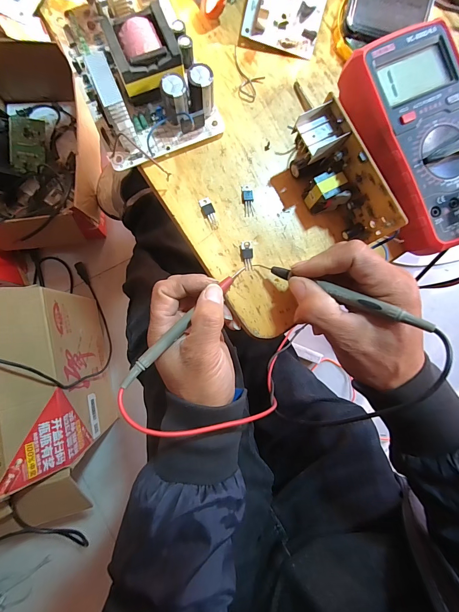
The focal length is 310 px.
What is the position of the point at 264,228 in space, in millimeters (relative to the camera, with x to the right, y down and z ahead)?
(33, -73, 291)

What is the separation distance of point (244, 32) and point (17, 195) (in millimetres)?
750

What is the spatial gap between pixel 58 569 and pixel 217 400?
88.0 centimetres

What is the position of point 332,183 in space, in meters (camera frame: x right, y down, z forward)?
(0.088, -0.104, 0.263)

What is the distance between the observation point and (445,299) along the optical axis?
85.6 cm

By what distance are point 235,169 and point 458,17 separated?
10.96 inches

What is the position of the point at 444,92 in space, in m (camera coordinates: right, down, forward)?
(0.178, -0.177, 0.257)

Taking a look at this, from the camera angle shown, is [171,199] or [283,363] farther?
[283,363]

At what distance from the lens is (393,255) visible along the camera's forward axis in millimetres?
297

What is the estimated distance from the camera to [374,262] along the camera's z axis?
22.0cm

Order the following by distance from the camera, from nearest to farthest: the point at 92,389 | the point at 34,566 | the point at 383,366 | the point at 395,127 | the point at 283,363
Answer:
the point at 383,366 < the point at 395,127 < the point at 283,363 < the point at 92,389 < the point at 34,566

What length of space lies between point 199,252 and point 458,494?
0.287 metres

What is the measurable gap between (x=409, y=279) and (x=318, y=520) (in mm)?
322

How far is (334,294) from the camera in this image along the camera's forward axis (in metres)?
0.236

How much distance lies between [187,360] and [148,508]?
4.85 inches

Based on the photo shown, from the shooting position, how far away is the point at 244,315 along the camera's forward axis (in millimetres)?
285

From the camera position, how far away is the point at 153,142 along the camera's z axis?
0.932 ft

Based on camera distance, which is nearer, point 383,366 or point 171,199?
point 383,366

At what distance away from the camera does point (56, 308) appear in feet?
1.892

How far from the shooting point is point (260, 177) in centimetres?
29.5

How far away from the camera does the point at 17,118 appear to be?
747 mm

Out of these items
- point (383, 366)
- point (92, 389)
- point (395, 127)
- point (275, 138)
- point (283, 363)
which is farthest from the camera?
point (92, 389)

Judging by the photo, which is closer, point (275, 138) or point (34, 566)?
point (275, 138)
